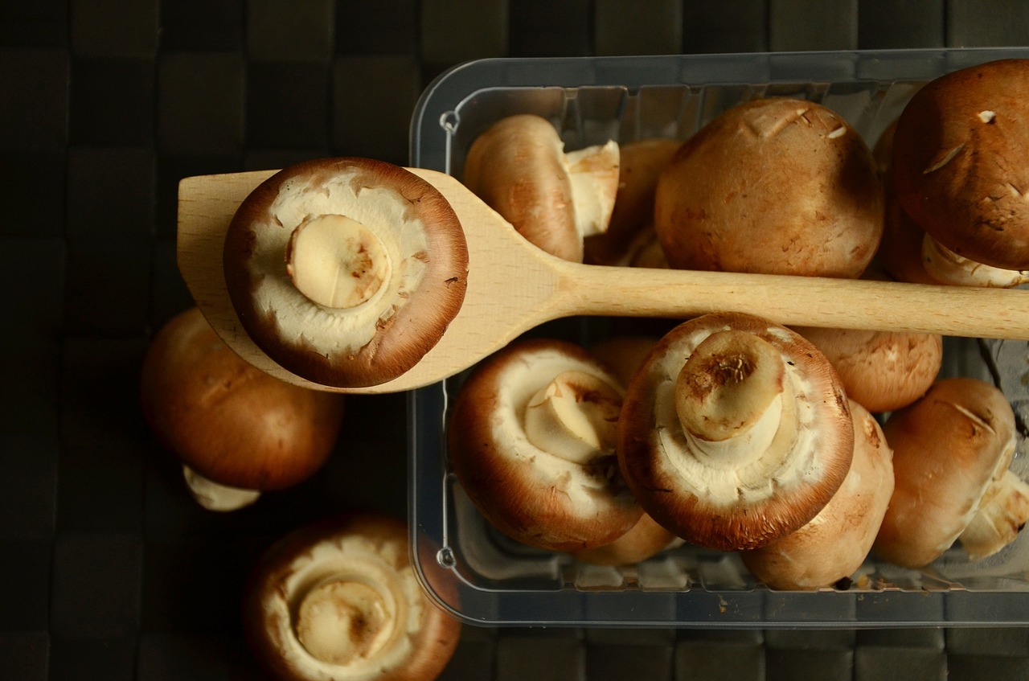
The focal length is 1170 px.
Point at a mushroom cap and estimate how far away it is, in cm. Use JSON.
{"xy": [371, 321], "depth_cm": 25.4}
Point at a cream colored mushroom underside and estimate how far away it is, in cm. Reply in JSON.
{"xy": [367, 214], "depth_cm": 25.6}
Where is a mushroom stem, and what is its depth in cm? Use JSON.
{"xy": [733, 398], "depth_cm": 24.1}
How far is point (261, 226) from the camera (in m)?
0.256
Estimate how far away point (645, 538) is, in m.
0.311
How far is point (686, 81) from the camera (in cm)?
32.6
